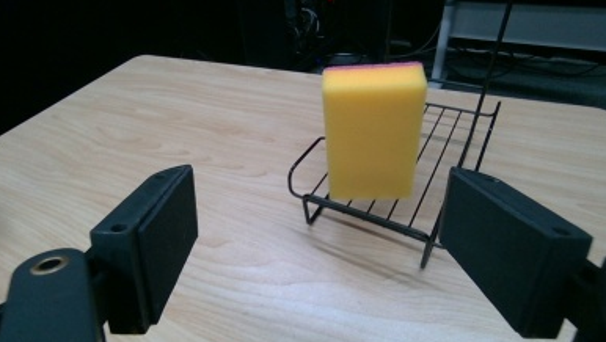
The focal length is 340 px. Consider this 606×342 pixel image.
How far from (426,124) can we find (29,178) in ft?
1.701

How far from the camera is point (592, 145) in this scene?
1.221 feet

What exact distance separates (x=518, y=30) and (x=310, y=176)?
147.2 centimetres

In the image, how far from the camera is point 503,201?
0.254 feet

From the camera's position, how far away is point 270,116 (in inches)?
18.76

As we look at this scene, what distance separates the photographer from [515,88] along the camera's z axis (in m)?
1.653

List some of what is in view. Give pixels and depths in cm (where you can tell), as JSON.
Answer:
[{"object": "yellow sponge", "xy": [374, 130], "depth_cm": 24.8}, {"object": "small black wire rack", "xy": [446, 151]}]

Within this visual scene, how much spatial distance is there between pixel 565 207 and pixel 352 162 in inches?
8.20

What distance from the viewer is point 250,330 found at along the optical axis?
0.847 ft

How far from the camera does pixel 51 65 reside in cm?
102.4

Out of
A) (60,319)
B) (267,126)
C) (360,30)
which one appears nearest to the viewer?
(60,319)

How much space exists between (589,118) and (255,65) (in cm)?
163.9

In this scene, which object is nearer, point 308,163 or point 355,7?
point 308,163

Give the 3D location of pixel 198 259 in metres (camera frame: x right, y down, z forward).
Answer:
(-0.097, 0.082, 0.312)

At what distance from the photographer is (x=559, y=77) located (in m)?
1.688

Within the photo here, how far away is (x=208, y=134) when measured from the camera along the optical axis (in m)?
0.463

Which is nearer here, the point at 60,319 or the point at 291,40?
the point at 60,319

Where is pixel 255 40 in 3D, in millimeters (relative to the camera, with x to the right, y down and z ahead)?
(-247, -674, 1750)
